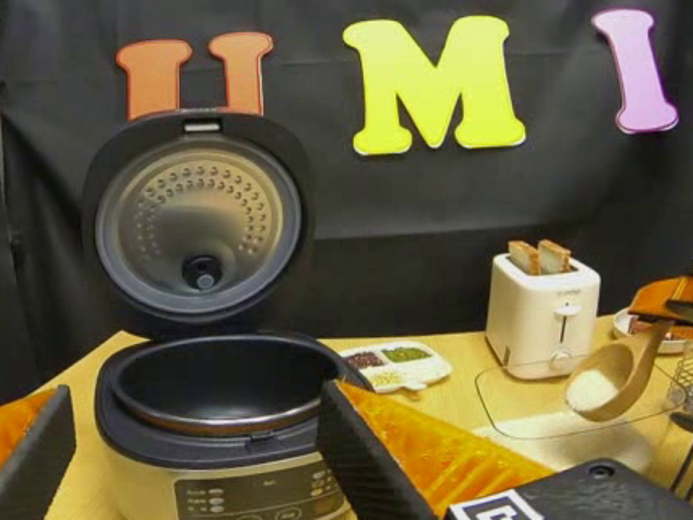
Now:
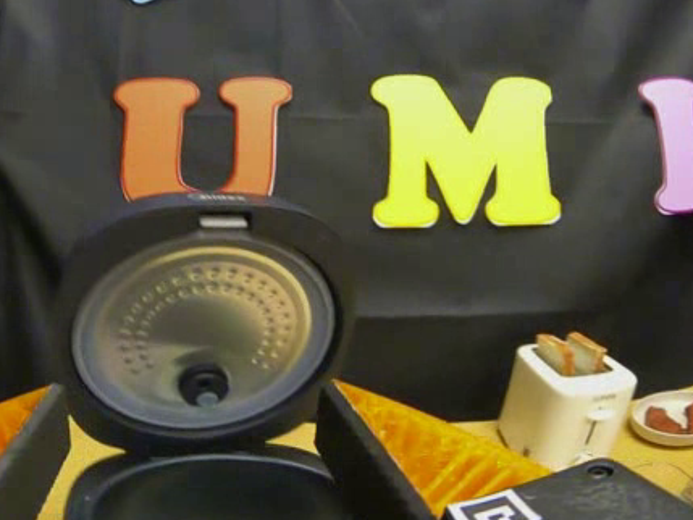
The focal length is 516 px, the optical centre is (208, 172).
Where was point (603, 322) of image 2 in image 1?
[578, 235]
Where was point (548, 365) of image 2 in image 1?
[518, 268]
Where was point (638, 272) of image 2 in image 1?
[607, 188]
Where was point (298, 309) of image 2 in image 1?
[270, 199]
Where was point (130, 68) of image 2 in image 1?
[127, 34]
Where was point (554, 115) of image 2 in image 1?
[513, 47]
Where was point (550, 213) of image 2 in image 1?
[515, 135]
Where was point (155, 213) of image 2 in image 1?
[144, 125]
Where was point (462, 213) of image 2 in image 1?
[434, 139]
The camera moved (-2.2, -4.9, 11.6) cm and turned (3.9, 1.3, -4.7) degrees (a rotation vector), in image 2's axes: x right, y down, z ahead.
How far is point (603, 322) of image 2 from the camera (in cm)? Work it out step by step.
In image 1: (578, 235)
Lens distortion: too large to triangulate
Estimated depth ≈ 66.1 cm
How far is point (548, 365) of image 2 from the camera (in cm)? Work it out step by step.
In image 1: (518, 268)
Lens distortion: too large to triangulate
Estimated depth ≈ 49.5 cm
